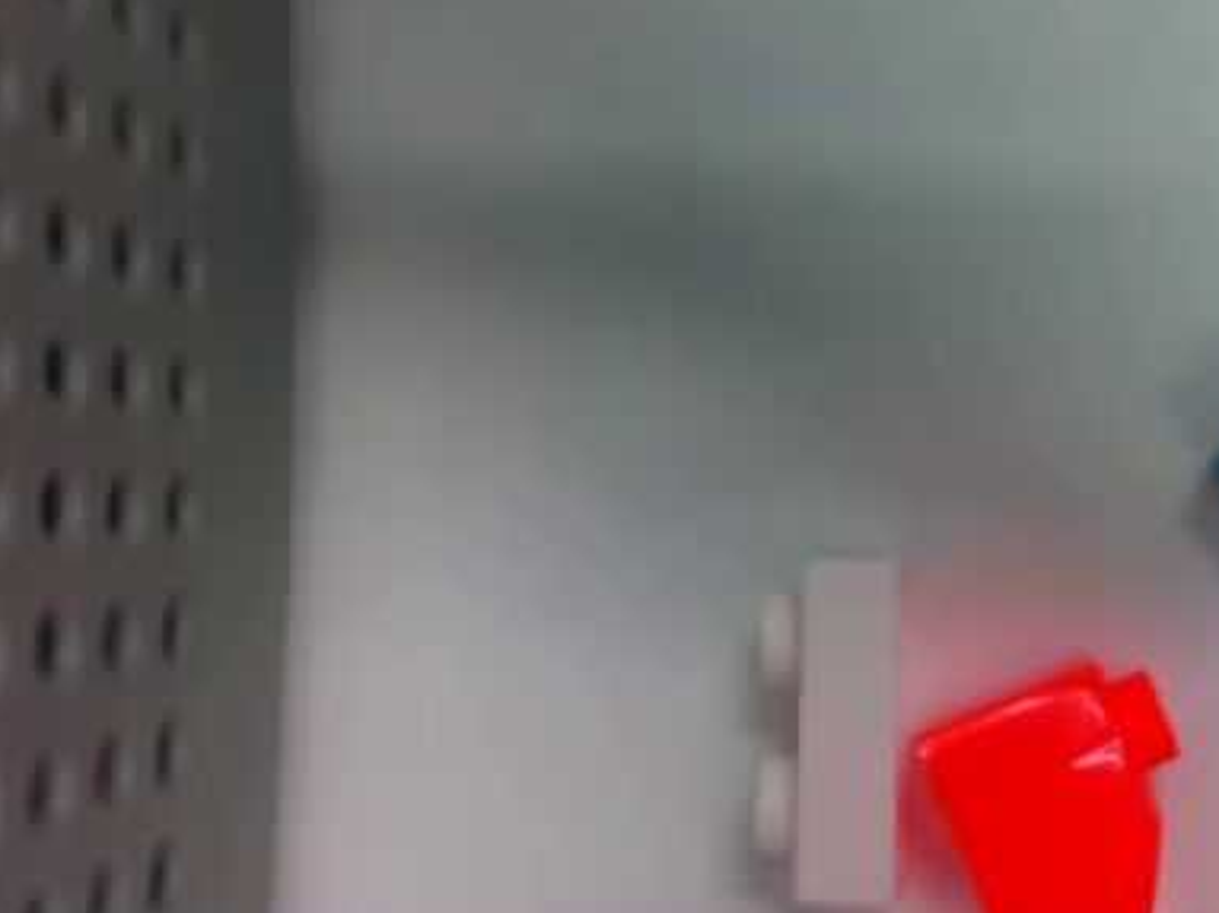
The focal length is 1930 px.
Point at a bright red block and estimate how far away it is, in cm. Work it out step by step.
Location: (1039, 777)
Opposite edges: (974, 890), (1155, 812)
Span in the image = √((1155 - 974)² + (890 - 812)²) = 197 px
Physical span ≈ 1.8 cm
Depth = focal length · physical span / span in the image = 1930 · 1.8 / 197 = 17.6 cm
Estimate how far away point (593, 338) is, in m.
0.20
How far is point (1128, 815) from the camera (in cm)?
17.8
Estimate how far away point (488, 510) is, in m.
0.20
